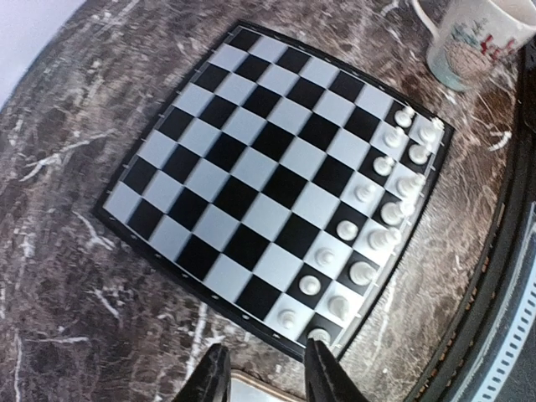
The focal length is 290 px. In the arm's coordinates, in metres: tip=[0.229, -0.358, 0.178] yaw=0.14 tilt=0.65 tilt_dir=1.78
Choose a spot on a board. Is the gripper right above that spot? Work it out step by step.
Board: at (277, 160)
Spot straight below the gripper: (275, 304)
Error right in the image ~ 0.005 m
Error up in the image ~ 0.127 m
Image right, in the arm's axes = (cos(yaw), sin(yaw)) = (cos(0.14), sin(0.14)) = (0.990, 0.140)
Image up, in the arm's axes = (-sin(yaw), cos(yaw)) = (-0.140, 0.990)
Move = error right * image right + error up * image up = 0.005 * (0.990, 0.140) + 0.127 * (-0.140, 0.990) = (-0.013, 0.126) m
Goal = tip + move = (0.229, -0.358) + (-0.013, 0.126) = (0.216, -0.232) m
Length of the move = sqrt((-0.013)**2 + 0.126**2) = 0.127 m
Lined up (within 0.02 m)? 0.127 >= 0.02, so no
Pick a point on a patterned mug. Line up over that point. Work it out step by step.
Patterned mug: at (473, 37)
Spot straight below the gripper: (275, 304)
Error right in the image ~ 0.203 m
Error up in the image ~ 0.229 m
Image right, in the arm's axes = (cos(yaw), sin(yaw)) = (cos(0.14), sin(0.14)) = (0.990, 0.140)
Image up, in the arm's axes = (-sin(yaw), cos(yaw)) = (-0.140, 0.990)
Move = error right * image right + error up * image up = 0.203 * (0.990, 0.140) + 0.229 * (-0.140, 0.990) = (0.169, 0.255) m
Goal = tip + move = (0.229, -0.358) + (0.169, 0.255) = (0.398, -0.103) m
Length of the move = sqrt(0.169**2 + 0.255**2) = 0.306 m
Lined up before the move (within 0.02 m)? 0.306 >= 0.02, so no
